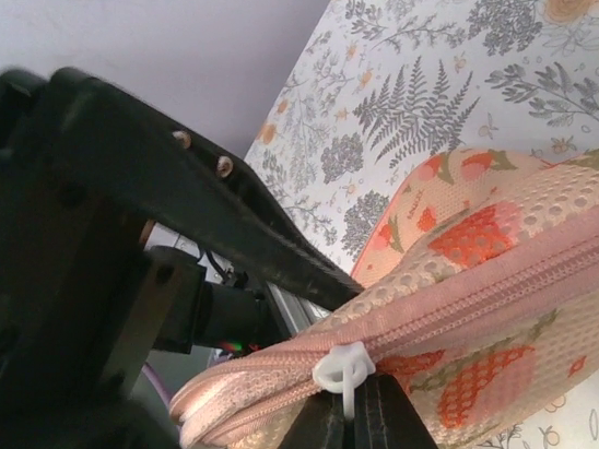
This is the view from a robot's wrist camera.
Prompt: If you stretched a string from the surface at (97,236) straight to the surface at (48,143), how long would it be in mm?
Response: 33

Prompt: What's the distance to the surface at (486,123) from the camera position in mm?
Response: 325

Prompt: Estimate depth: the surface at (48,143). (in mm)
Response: 108

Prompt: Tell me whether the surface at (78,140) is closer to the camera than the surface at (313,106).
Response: yes

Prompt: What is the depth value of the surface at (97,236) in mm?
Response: 134

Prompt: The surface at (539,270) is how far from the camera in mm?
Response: 88

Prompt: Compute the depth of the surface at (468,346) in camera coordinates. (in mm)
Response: 93

